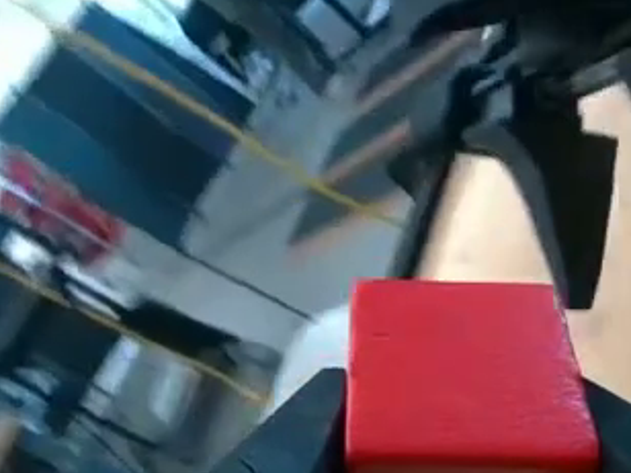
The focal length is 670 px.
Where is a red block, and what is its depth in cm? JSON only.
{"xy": [470, 431], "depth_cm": 7.9}
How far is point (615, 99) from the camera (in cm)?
51.1
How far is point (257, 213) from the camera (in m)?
4.394
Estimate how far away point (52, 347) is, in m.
3.086
